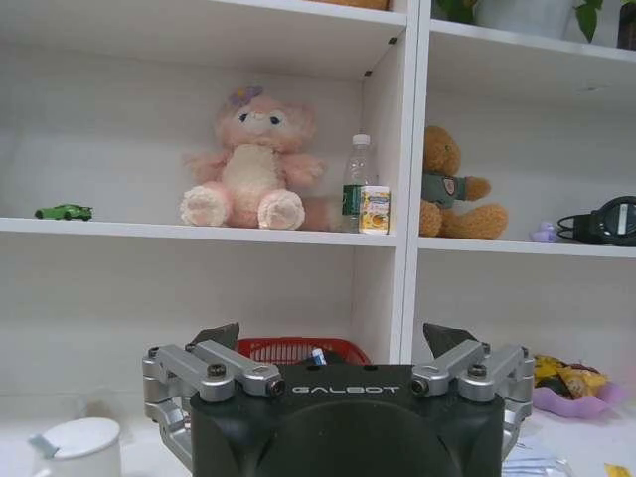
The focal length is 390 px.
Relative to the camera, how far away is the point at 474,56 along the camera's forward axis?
685mm

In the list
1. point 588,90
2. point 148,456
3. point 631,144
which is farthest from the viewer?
point 631,144

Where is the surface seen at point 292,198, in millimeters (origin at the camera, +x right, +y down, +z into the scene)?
(-31, -67, 599)

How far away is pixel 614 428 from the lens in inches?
28.84

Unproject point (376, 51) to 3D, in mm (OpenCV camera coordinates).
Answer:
(113, -342, 691)

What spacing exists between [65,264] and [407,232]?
65.4cm

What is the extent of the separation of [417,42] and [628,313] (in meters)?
0.880

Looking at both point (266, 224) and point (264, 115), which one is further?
point (264, 115)

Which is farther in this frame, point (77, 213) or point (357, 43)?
point (357, 43)

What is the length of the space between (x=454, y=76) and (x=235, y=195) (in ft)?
1.638

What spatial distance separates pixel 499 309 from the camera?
0.913 m

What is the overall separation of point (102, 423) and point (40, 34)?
2.169 feet

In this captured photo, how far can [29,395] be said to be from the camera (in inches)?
29.66

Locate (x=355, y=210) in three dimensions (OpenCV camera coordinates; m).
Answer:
(0.075, -0.057, 0.690)

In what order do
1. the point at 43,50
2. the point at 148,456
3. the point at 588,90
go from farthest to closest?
the point at 588,90 → the point at 43,50 → the point at 148,456

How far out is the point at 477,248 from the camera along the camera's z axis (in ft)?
2.087

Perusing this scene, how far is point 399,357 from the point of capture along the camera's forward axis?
2.048 feet

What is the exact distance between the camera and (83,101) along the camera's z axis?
2.453ft

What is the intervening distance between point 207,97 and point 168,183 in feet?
0.625

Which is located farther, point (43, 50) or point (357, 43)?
point (43, 50)

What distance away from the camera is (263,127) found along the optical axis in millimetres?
691

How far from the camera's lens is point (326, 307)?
84.2 centimetres

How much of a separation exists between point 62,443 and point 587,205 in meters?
1.130
